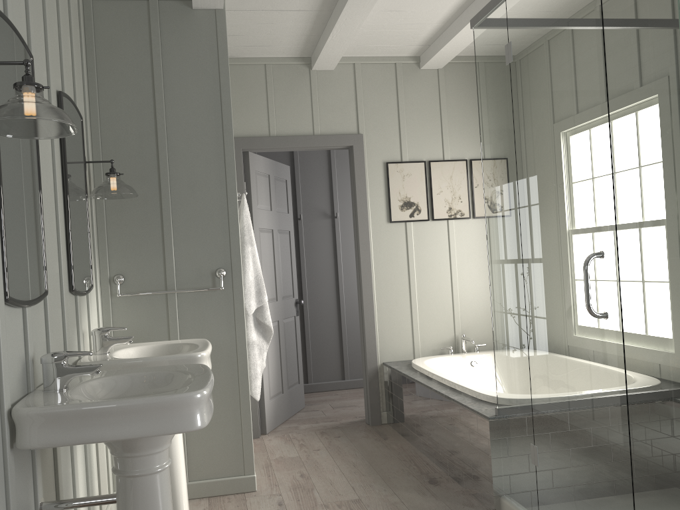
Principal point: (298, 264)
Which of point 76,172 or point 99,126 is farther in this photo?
point 99,126

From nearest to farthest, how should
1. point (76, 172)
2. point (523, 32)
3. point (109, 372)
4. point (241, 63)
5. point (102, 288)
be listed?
point (109, 372), point (523, 32), point (76, 172), point (102, 288), point (241, 63)

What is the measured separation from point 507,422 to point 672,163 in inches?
57.5

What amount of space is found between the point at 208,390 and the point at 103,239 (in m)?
1.71

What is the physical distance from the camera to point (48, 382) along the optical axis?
1.82 meters

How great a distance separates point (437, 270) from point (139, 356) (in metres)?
2.54

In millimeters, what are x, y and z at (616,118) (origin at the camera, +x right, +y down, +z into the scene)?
(1018, -467, 1881)

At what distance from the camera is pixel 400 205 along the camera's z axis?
14.6ft

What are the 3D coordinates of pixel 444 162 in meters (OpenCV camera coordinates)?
(1.12, -0.78, 4.52)

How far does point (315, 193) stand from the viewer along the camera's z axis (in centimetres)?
571

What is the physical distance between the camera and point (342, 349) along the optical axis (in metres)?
5.72

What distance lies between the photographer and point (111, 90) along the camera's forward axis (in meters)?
3.17

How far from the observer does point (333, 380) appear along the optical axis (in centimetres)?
572

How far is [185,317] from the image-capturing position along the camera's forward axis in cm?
322

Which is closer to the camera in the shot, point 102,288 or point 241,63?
point 102,288

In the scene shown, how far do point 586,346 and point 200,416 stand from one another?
4.56ft

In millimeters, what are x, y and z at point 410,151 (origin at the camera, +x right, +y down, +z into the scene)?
(853, -862, 4499)

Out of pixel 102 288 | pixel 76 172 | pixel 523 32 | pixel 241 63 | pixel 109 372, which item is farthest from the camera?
pixel 241 63

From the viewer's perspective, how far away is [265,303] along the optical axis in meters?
3.44

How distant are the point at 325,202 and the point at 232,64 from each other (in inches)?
72.0

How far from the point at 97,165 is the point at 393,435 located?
2.64 metres

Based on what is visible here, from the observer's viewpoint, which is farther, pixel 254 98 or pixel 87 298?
pixel 254 98

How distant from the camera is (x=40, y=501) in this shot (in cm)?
181
